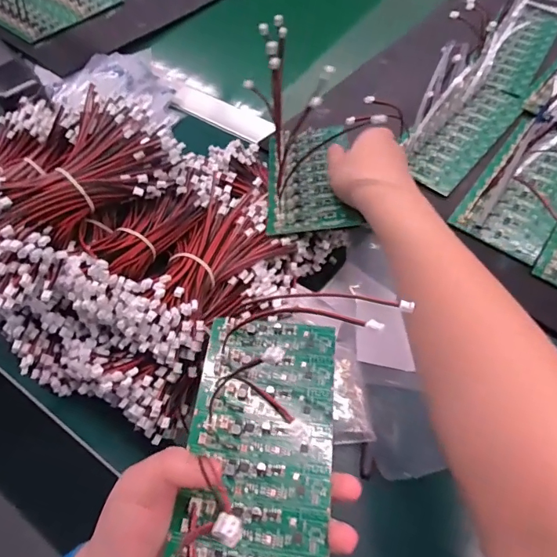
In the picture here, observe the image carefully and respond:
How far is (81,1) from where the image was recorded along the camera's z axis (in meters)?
0.614

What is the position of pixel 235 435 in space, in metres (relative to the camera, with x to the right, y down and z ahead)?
(-0.026, 0.093, 0.260)

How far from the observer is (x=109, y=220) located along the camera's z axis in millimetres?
357

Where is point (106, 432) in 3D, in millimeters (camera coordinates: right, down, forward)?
(-152, 136, 383)

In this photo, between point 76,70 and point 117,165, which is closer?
point 117,165

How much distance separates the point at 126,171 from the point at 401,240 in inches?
8.14

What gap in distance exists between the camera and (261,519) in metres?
0.236

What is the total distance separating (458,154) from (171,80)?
355 mm

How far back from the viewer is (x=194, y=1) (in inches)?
25.76

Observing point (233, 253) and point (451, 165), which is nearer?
point (233, 253)

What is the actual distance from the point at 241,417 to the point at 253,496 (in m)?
0.043

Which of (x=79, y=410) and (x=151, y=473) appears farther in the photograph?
(x=79, y=410)

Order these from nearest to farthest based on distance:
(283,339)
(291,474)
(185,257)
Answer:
(291,474)
(283,339)
(185,257)

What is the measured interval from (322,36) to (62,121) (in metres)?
0.548

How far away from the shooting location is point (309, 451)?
25.4cm

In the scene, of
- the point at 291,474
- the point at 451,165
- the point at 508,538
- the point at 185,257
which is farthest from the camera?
the point at 451,165

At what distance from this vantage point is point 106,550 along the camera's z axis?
0.741 feet

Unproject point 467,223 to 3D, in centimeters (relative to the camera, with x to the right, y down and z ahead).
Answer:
(18.1, -5.3, 43.4)

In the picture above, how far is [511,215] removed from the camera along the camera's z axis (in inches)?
17.50

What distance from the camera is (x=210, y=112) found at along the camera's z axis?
0.567 m

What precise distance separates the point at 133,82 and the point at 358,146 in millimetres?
309

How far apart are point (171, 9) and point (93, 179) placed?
0.458 metres

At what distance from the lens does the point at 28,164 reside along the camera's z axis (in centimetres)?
33.6
